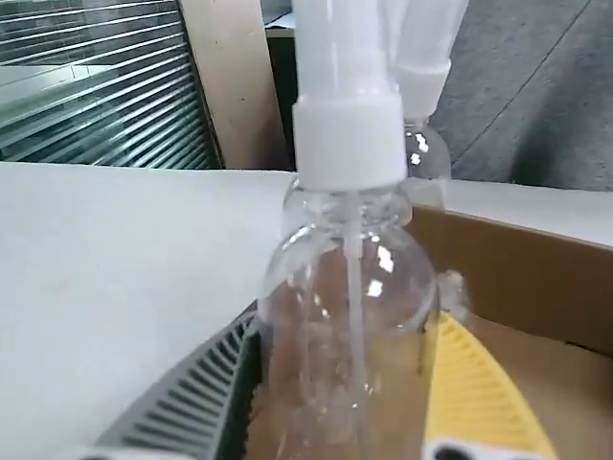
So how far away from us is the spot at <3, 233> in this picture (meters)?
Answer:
0.279 m
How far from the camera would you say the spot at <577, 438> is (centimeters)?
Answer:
15.4 cm
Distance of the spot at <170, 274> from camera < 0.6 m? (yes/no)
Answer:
yes
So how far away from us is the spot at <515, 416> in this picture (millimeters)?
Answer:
85 mm
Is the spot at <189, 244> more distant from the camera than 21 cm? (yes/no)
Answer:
yes
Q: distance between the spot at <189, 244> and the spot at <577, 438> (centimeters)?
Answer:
21.8 cm
